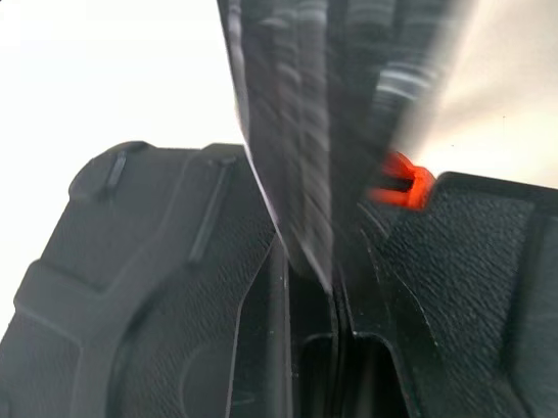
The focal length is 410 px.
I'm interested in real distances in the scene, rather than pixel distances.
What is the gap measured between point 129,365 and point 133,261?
0.043 m

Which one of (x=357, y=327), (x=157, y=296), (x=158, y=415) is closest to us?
(x=357, y=327)

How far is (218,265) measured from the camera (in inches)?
5.02

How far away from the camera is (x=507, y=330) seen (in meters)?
0.090

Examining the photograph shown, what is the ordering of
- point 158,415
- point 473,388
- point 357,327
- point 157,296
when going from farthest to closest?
point 157,296
point 158,415
point 473,388
point 357,327

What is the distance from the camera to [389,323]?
63 mm

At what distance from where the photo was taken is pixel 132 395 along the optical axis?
4.88 inches

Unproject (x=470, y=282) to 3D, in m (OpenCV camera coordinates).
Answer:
(0.046, 0.018, 0.096)

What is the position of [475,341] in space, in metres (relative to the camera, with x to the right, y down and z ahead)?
(0.044, 0.030, 0.091)

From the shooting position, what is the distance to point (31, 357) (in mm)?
158

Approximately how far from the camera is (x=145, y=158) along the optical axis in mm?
179

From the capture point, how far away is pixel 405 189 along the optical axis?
0.366 feet

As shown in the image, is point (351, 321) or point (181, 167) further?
point (181, 167)

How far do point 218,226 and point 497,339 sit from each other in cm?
9.0

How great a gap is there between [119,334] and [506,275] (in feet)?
0.388

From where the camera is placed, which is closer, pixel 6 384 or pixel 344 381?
pixel 344 381

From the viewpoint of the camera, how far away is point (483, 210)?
0.334 feet

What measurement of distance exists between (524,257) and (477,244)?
0.013 m

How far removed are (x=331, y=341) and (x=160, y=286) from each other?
99 millimetres

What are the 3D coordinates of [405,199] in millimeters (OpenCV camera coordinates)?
(34, -3, 110)

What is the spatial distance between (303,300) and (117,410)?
91mm

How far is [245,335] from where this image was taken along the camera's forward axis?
6.3 centimetres

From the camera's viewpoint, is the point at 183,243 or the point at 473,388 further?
the point at 183,243
